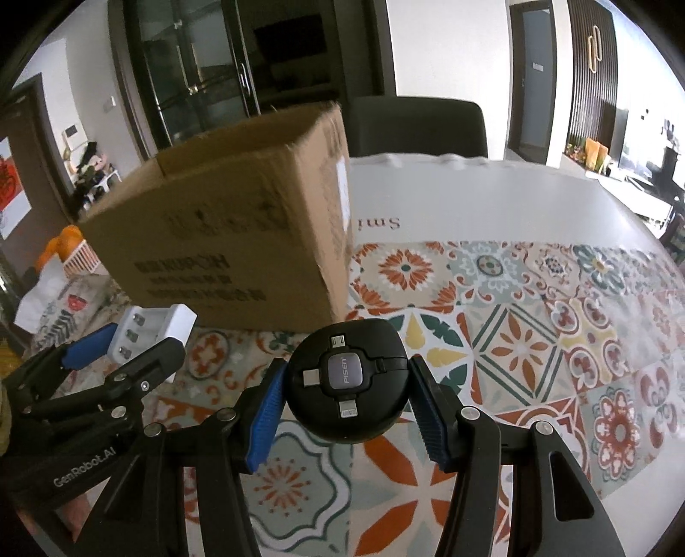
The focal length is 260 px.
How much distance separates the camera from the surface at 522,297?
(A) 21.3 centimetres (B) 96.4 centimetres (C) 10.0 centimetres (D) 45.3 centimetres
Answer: A
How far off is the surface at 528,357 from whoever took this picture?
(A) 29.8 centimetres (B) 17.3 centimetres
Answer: B
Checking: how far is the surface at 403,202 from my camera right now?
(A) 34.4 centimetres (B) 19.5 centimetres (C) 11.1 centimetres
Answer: A
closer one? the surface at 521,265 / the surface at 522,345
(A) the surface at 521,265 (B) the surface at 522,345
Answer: B
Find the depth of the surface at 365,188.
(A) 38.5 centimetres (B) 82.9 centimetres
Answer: A
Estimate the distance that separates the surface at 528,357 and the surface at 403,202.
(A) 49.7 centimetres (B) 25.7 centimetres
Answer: B
